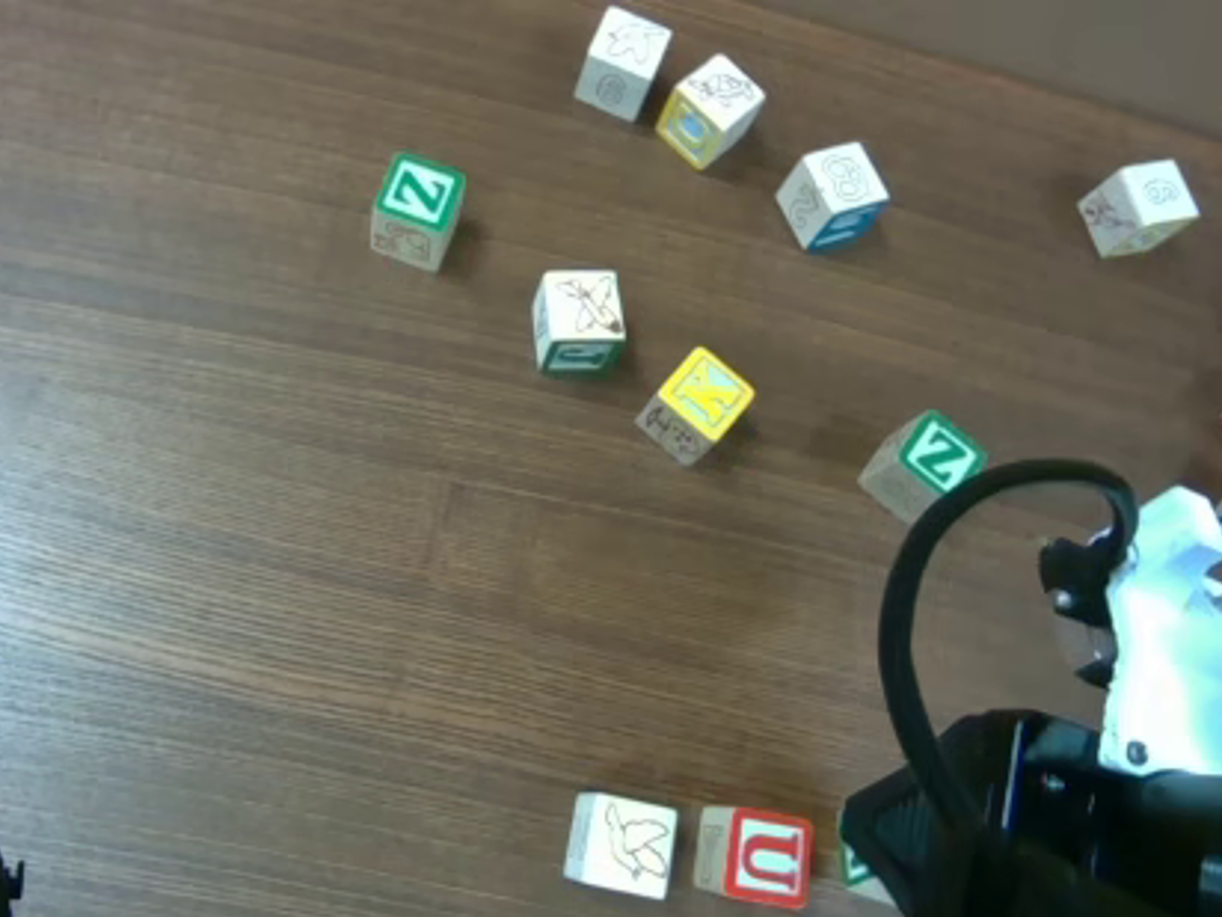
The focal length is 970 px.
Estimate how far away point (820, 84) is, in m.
0.46
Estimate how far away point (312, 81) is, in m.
0.43
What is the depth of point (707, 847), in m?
0.35
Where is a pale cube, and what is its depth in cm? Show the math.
Position in the image: (633, 43)
Edge pixels: (588, 49), (653, 77)
Size in the image = √((653 - 588)² + (77 - 49)²) = 71 px
Real size ≈ 3.1 cm
Depth = focal length × real size / size in the image = 970 × 3.1 / 71 = 42.4 cm
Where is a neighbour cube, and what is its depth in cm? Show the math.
Position in the image: (1140, 206)
Edge pixels: (1118, 171), (1155, 245)
Size in the image = √((1155 - 1118)² + (245 - 171)²) = 83 px
Real size ≈ 3.9 cm
Depth = focal length × real size / size in the image = 970 × 3.9 / 83 = 45.6 cm
